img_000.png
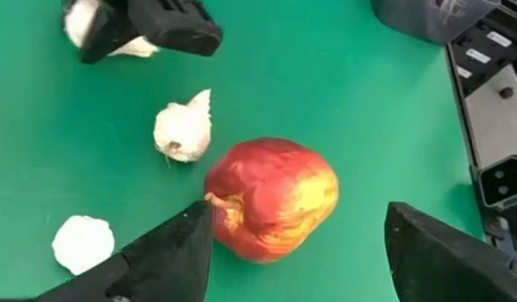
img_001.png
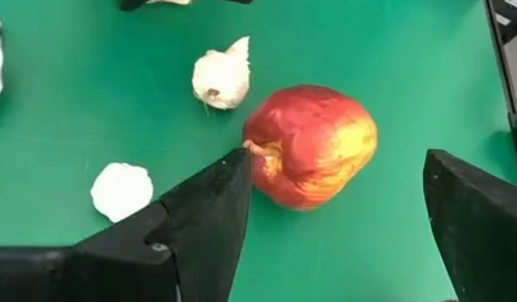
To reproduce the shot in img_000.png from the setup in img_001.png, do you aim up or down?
Up
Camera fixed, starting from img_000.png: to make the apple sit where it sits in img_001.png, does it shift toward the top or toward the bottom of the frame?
Toward the top
